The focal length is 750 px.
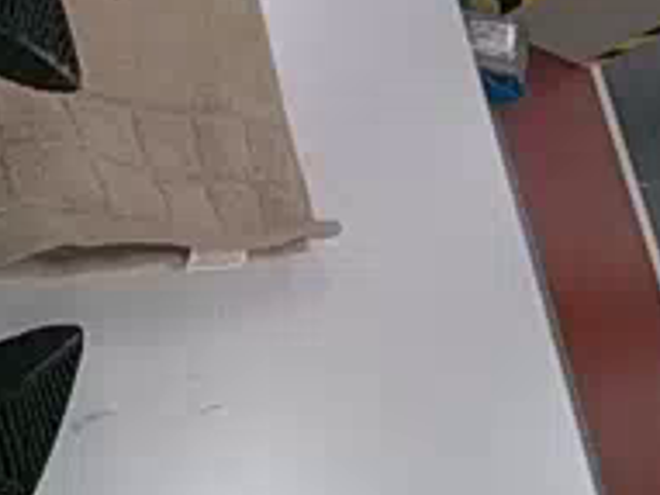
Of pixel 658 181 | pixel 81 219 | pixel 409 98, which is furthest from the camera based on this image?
pixel 658 181

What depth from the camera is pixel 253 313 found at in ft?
1.062

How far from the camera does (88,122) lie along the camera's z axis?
0.883 feet

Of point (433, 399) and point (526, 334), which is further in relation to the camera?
point (526, 334)

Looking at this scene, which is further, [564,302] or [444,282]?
[564,302]

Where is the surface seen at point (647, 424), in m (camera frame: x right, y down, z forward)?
(1.004, 0.555, 2.369)

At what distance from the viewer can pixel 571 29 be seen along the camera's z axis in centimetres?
257.0

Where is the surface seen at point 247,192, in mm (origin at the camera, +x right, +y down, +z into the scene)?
(-35, -24, 319)

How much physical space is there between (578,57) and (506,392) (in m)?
2.633

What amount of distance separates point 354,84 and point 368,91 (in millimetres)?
11

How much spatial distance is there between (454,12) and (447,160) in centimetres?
13.3

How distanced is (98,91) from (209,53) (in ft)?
0.215

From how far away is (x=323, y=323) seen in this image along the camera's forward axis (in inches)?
13.77

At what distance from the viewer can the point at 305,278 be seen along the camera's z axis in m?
0.352

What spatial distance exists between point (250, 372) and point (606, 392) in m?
2.139

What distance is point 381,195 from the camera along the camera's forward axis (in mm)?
411

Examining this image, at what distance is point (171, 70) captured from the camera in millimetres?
314

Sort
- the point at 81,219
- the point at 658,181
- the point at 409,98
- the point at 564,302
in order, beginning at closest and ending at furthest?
the point at 81,219 < the point at 409,98 < the point at 564,302 < the point at 658,181

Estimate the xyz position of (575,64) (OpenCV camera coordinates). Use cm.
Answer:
(96.8, -72.3, 289.4)

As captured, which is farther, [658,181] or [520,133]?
[658,181]

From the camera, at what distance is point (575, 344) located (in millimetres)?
2188

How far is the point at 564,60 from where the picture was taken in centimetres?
283.2

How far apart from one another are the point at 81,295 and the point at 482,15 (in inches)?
83.18
